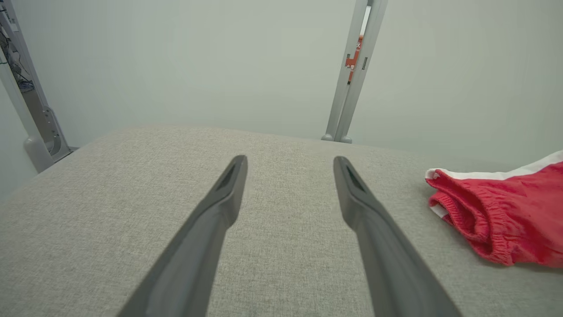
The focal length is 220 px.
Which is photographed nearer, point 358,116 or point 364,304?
point 364,304

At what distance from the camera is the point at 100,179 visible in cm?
26.6

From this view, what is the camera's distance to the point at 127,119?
0.741 meters

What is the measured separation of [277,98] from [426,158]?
0.446 metres

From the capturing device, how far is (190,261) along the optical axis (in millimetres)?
59

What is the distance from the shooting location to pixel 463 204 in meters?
0.237

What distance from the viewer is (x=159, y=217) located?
22.3 cm

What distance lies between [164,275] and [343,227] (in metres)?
0.211

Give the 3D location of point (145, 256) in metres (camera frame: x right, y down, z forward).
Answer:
(-0.121, 0.094, 0.187)

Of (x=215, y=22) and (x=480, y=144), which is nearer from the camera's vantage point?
(x=215, y=22)

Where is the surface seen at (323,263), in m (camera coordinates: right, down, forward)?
(0.039, 0.104, 0.198)

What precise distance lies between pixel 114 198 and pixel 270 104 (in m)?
0.530

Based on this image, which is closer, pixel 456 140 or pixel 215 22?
pixel 215 22

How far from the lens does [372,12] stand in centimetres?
56.6

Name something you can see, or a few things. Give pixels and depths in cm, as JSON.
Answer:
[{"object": "grey metal post", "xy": [358, 78], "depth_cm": 65.5}, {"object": "shorts", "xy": [497, 215], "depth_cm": 21.4}]

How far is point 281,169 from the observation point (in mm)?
315

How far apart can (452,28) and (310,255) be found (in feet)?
2.390

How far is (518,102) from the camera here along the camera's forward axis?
67.8 cm
